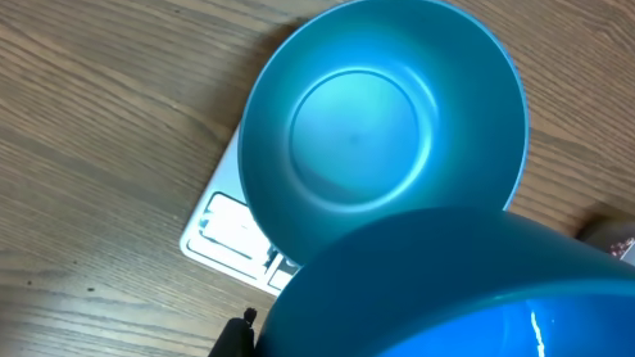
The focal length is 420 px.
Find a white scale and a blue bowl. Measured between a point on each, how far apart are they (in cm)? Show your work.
White scale: at (225, 243), depth ≈ 32.9 cm
Blue bowl: at (385, 122), depth ≈ 29.3 cm
Difference across the image ≈ 14.6 cm
Depth difference = 32.9 − 29.3 = 3.6 cm
Straight-line distance = √(difference across the image² + depth difference²) = √(14.6² + 3.6²) = 15.0 cm
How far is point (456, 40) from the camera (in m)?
0.234
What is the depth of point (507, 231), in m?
0.076
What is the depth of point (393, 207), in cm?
29.9
